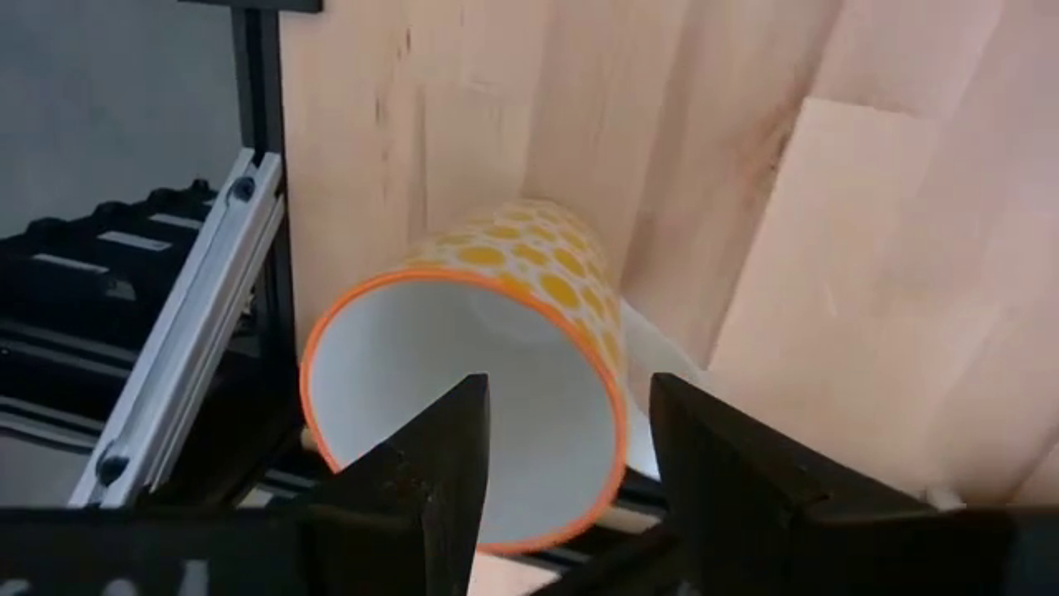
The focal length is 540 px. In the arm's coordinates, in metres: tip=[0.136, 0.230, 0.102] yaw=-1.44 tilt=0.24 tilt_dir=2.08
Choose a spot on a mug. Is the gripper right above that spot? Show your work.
Mug: at (527, 280)
Going straight down, the gripper lands at: (587, 347)
Error right in the picture: about -0.015 m
Error up in the picture: about 0.014 m
Picture right, in the arm's axes = (cos(yaw), sin(yaw)) = (cos(-1.44), sin(-1.44)) = (0.130, -0.991)
Picture up, in the arm's axes = (-sin(yaw), cos(yaw)) = (0.991, 0.130)
Move = error right * picture right + error up * picture up = -0.015 * (0.130, -0.991) + 0.014 * (0.991, 0.130) = (0.012, 0.017) m
Target = tip + move = (0.136, 0.230) + (0.012, 0.017) = (0.148, 0.247) m
Length of the move = sqrt(0.012^2 + 0.017^2) = 0.021 m
Lined up (within 0.02 m)? 0.021 >= 0.02, so no
